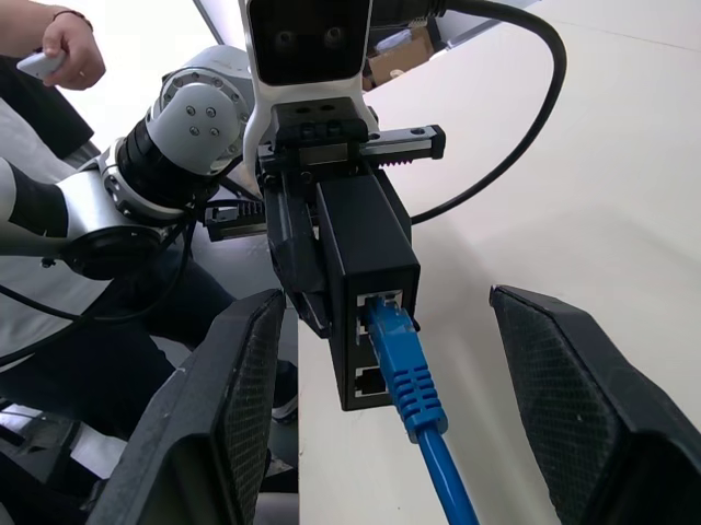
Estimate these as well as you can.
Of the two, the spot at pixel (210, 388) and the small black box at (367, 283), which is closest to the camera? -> the spot at pixel (210, 388)
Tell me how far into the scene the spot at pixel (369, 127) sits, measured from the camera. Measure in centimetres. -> approx. 18.0 cm
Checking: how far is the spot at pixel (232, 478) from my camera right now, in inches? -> approx. 2.5 in
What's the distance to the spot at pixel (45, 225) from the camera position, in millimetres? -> approx. 268 mm
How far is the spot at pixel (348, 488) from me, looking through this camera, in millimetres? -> approx. 214 mm
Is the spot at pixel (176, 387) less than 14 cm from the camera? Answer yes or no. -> yes
